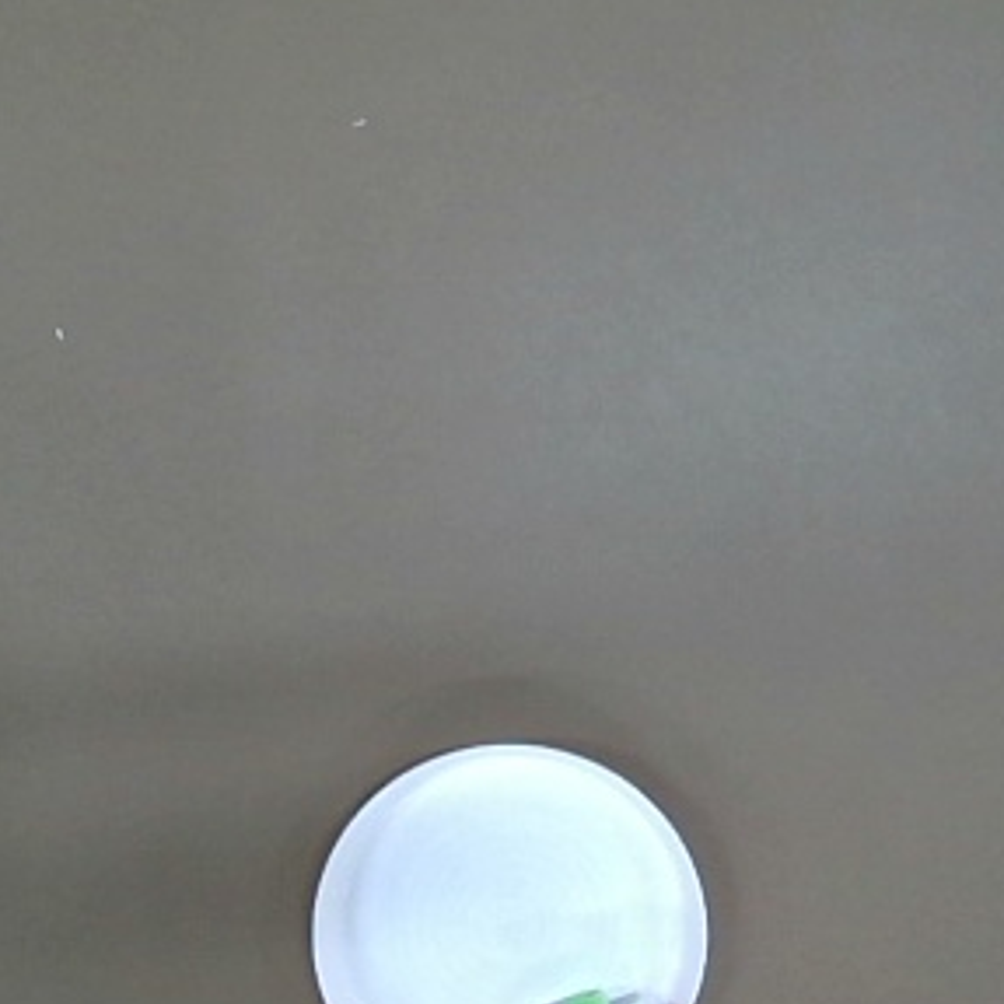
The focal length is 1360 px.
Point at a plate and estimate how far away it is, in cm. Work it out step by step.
Pixel: (505, 883)
Edge pixels: (313, 935), (704, 935)
Size in the image = 704 − 313 = 391 px
Actual size ≈ 18.5 cm
Distance from the camera = focal length × actual size ÷ size in the image = 1360 × 18.5 ÷ 391 = 64.3 cm
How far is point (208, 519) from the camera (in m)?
0.627
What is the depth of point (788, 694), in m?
0.640
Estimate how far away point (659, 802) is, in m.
0.644
